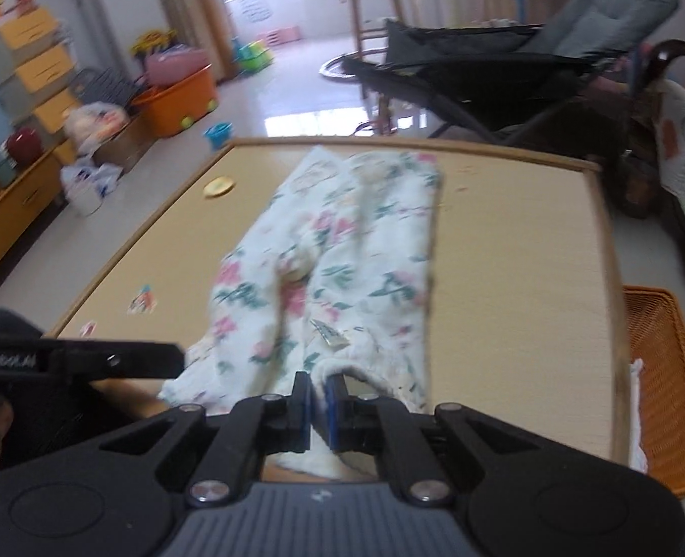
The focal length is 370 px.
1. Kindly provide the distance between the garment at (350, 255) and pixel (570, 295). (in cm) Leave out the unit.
17.2
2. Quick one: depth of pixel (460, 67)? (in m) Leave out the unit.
0.641
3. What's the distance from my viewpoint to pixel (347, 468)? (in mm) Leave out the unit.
184
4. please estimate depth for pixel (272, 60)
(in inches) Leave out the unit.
117.1
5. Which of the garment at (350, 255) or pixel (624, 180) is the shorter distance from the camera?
garment at (350, 255)
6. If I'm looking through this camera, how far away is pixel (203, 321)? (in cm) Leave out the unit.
28.7
